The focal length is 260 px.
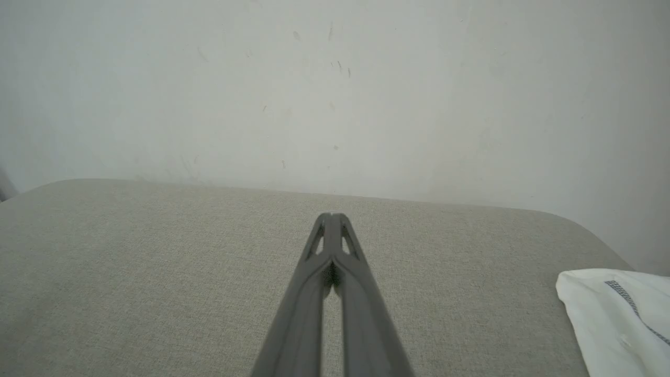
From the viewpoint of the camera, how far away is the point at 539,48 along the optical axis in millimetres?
466

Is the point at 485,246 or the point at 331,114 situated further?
the point at 331,114

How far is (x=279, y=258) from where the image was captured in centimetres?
31.2

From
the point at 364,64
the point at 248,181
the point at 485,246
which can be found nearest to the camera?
the point at 485,246

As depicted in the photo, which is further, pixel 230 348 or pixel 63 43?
pixel 63 43

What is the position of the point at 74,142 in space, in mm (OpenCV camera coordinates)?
(-713, -179, 677)

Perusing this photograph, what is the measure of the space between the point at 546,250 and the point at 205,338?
0.420 m

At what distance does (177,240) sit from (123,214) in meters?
0.148

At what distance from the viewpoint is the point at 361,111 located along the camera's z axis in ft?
1.841

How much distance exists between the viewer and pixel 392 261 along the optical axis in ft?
1.024

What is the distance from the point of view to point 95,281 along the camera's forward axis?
0.901 feet

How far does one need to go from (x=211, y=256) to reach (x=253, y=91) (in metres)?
0.407

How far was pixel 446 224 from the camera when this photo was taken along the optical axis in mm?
395

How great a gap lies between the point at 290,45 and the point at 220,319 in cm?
51.6

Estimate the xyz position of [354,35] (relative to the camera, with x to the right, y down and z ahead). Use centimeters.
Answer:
(3.5, -33.5, 49.9)

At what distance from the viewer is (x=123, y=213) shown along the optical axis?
0.412 metres

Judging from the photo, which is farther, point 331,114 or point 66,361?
point 331,114

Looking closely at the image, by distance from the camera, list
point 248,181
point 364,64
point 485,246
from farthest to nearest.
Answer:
point 248,181 → point 364,64 → point 485,246

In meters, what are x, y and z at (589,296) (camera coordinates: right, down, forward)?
(0.275, 0.096, 0.269)

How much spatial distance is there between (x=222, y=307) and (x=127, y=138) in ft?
2.140

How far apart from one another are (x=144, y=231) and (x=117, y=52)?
0.478 m

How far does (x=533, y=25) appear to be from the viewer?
0.451 metres

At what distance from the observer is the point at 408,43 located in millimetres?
493
